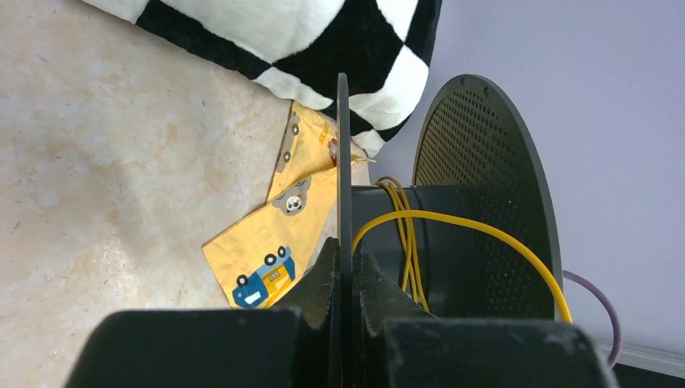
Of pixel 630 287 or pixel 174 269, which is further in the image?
pixel 630 287

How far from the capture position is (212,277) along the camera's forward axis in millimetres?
449

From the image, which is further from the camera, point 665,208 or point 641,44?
point 665,208

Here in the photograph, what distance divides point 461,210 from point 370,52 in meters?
0.34

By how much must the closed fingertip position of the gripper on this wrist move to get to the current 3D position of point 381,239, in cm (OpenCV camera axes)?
(1.6, 0.2, 1.8)

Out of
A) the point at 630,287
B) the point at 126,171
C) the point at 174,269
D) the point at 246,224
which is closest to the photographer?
the point at 126,171

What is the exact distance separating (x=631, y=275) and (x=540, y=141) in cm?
30.4

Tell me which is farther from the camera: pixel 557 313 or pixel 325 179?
pixel 325 179

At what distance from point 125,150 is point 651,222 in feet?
2.64

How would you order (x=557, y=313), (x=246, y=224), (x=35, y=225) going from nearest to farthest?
(x=557, y=313), (x=35, y=225), (x=246, y=224)

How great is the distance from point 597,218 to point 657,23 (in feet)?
1.07

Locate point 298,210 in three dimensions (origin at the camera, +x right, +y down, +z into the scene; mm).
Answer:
(-81, 27, 573)

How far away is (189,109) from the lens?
0.42 meters

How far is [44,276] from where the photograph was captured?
303 millimetres

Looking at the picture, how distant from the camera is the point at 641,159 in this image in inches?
22.90

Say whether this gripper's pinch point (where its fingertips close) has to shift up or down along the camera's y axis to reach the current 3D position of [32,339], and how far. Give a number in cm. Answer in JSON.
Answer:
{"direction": "down", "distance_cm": 10.5}

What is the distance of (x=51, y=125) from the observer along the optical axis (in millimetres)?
304

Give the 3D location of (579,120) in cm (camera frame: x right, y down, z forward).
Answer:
(40.6, -12.9, 60.7)

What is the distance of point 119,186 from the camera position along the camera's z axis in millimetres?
353

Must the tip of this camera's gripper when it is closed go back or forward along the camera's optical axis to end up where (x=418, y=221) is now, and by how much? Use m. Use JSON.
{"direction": "forward", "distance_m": 0.024}

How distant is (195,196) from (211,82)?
14.4cm

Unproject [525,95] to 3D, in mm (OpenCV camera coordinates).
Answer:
(326, -181, 636)

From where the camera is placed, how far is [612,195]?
61.9 centimetres

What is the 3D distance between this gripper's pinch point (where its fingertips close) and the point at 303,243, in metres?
0.44

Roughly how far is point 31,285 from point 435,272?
341 millimetres

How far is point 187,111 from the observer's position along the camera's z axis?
16.28 inches

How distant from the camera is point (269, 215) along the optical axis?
0.52m
